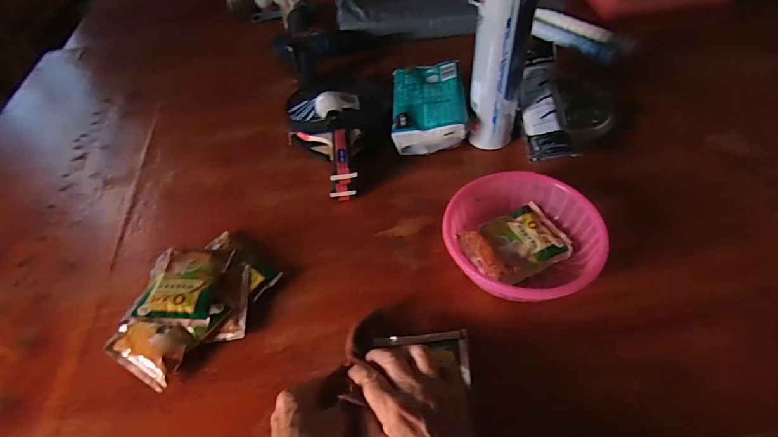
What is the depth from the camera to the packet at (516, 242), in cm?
50.6
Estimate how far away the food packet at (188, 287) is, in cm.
47.7
